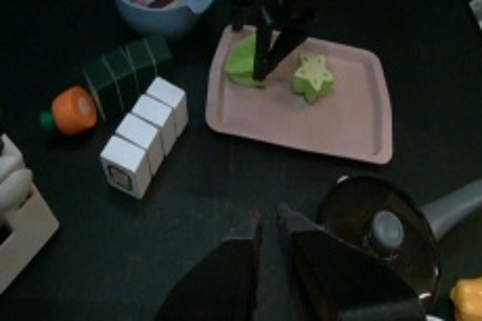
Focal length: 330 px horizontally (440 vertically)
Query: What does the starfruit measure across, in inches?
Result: 1.7
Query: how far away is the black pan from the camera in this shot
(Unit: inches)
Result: 10.0
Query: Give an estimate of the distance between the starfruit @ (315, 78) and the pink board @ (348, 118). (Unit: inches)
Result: 2.2
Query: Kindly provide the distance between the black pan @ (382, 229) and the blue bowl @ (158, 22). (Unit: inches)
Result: 11.3
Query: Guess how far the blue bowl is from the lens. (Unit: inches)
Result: 14.4
